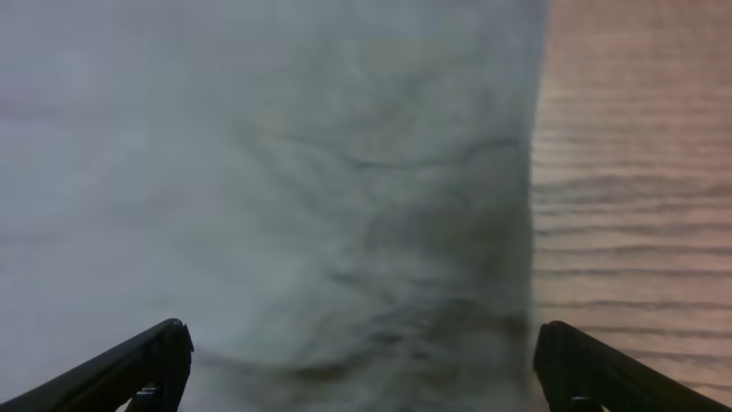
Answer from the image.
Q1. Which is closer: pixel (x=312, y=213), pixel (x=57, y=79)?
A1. Pixel (x=312, y=213), by the look of it.

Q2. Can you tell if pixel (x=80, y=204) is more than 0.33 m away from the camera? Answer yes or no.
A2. No.

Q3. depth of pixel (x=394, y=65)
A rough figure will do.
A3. I'd say 0.17 m.

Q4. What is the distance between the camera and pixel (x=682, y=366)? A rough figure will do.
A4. Around 0.13 m.

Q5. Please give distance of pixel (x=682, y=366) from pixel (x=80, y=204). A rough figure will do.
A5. Best guess: 0.29 m.

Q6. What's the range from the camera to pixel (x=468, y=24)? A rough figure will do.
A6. The depth is 0.16 m.

